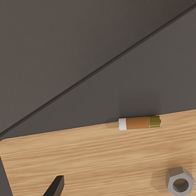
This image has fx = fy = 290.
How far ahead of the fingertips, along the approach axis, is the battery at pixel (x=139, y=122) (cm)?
20.6 centimeters
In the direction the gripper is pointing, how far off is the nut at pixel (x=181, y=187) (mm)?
216 millimeters
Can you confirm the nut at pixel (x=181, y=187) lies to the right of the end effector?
Yes
